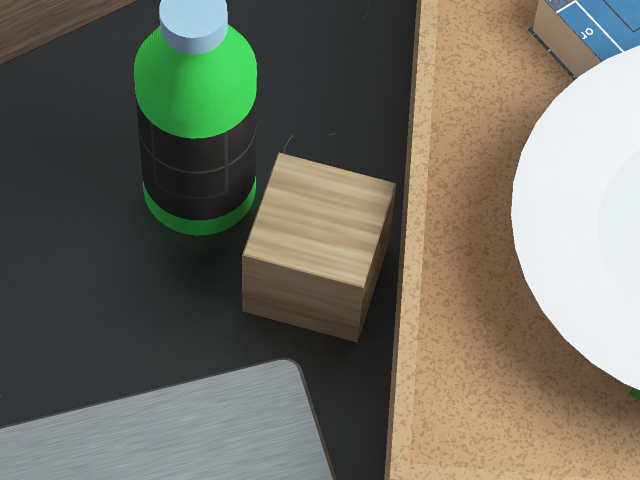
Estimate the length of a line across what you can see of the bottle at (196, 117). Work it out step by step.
Physical size ≈ 5.6 cm
Edges: (137, 117), (256, 117)
Size in the image = 256 - 137 = 119 px
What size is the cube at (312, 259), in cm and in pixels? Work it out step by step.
Physical size ≈ 8.0 cm
Edges: (295, 324), (337, 168)
Size in the image = √((337 - 295)² + (324 - 168)²) = 162 px
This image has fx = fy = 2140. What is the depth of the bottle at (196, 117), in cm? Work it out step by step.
Depth = focal length · physical size / size in the image = 2140 · 5.6 / 119 = 100.7 cm
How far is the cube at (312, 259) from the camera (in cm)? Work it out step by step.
Depth = focal length · physical size / size in the image = 2140 · 8.0 / 162 = 105.7 cm
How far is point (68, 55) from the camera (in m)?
1.12
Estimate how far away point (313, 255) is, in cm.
99.6
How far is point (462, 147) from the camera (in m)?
1.09
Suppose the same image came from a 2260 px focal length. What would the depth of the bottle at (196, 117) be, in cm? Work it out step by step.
Depth = focal length · physical size / size in the image = 2260 · 5.6 / 119 = 106.4 cm
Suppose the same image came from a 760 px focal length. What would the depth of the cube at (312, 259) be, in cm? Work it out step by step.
Depth = focal length · physical size / size in the image = 760 · 8.0 / 162 = 37.5 cm
